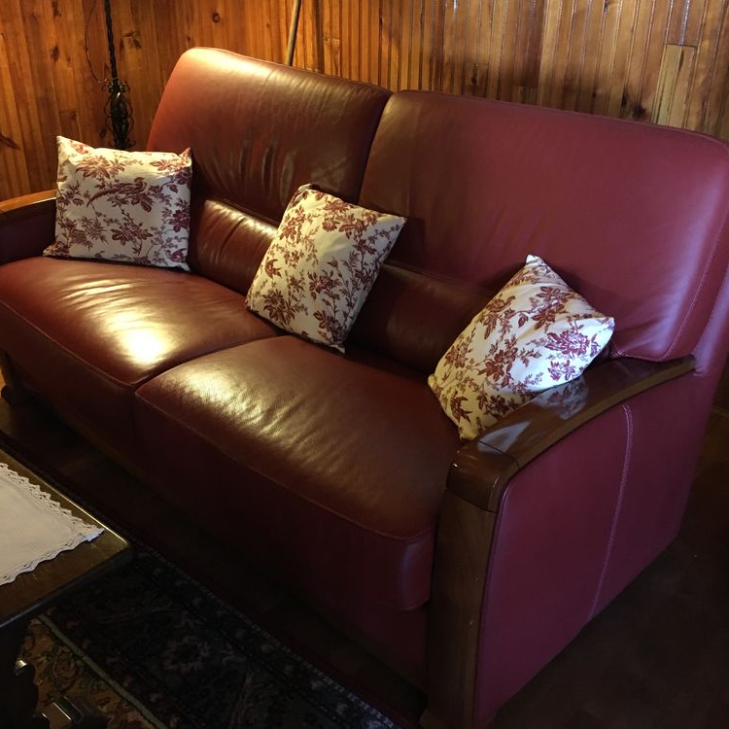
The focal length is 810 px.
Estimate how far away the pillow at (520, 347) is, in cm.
167.2
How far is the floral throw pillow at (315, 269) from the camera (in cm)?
207.1
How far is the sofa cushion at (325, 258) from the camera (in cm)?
207.1
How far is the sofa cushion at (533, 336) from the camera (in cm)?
167.2
